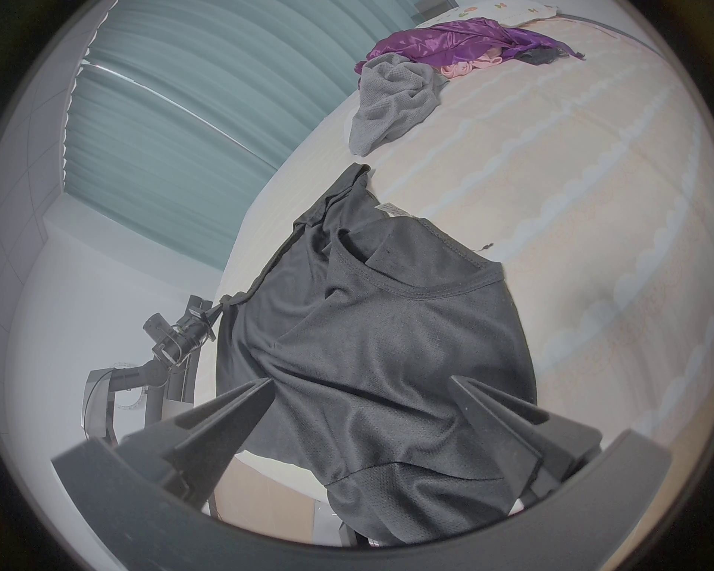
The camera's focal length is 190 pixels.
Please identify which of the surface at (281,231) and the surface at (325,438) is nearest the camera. surface at (325,438)
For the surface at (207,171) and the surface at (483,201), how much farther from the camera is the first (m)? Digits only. 1.138
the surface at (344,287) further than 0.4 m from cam nope
